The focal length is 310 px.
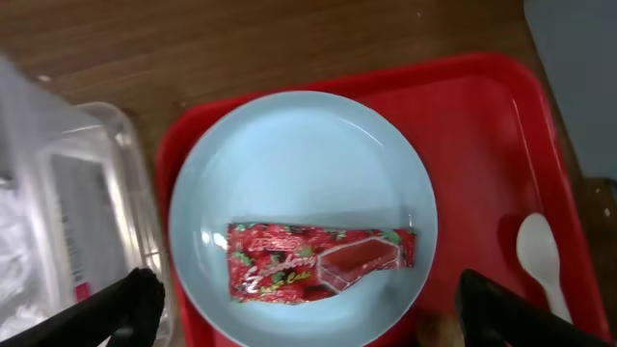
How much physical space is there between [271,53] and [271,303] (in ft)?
0.630

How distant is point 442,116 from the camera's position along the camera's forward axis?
0.828 feet

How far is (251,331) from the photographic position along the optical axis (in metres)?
0.217

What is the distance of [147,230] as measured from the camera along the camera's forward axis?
22.0cm

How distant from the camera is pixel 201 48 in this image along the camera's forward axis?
0.246 m

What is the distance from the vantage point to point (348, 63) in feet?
0.830

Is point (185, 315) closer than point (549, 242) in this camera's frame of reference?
Yes

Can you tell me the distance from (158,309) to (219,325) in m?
0.132

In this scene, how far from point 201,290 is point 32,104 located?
0.144 m

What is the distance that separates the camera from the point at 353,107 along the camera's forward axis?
22.8cm

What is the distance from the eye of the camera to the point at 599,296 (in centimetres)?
23.8

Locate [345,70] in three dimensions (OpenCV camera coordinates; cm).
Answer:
(2.9, -8.4, 25.2)

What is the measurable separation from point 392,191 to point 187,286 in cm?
16.1

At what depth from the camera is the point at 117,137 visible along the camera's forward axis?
0.726 feet

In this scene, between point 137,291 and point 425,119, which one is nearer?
point 137,291

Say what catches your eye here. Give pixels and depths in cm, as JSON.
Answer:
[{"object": "red serving tray", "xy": [468, 116], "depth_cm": 25.4}, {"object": "red snack wrapper", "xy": [323, 260], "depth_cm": 23.3}, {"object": "pale blue plate", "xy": [308, 159], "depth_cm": 24.0}]

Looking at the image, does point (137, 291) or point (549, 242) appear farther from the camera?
point (549, 242)

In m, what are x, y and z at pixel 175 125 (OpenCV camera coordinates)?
(-0.095, -0.035, 0.223)
